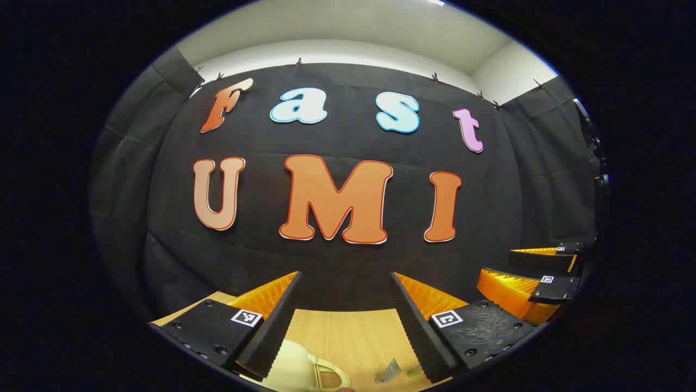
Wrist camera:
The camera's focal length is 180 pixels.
**Figure out whether point (225, 176) or point (449, 268) is nearer the camera.**
point (225, 176)

**Estimate how far from the lens point (271, 79) is.**
about 63.2 cm

**Estimate the distance that separates point (447, 268) and point (442, 116).**
about 84.3 cm

**Quick one: depth of point (305, 242)?**
about 60.7 cm

**Estimate depth: point (442, 116).**
about 68.7 cm

**What's the depth to point (447, 268)?**
about 66.2 cm

**How far does the camera sit from point (289, 103)?**
about 63.4 cm

